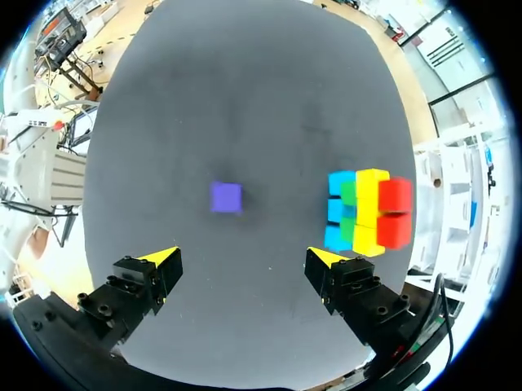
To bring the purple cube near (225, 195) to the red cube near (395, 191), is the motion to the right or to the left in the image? right
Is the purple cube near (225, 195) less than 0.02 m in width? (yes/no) no
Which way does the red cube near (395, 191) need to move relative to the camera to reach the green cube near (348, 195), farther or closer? farther
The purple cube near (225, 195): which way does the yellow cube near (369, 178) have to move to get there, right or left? left
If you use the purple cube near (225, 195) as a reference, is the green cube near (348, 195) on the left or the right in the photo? right
